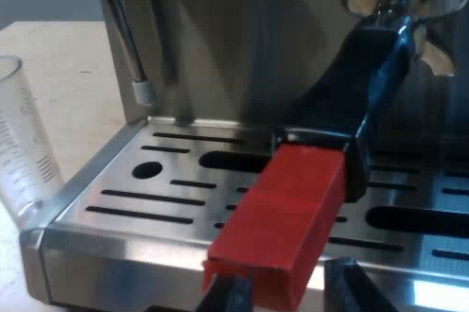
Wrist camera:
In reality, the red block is 2 centimetres wide.
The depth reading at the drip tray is 28 centimetres.
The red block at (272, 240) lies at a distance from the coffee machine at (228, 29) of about 24 centimetres.
